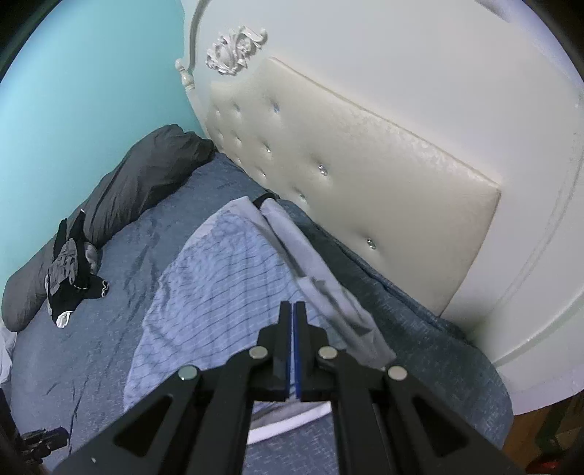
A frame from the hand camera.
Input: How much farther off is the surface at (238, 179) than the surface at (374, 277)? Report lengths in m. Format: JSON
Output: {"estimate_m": 0.370}
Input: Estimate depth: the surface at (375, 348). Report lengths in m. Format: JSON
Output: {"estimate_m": 0.160}
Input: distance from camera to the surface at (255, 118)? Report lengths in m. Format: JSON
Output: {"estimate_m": 0.420}
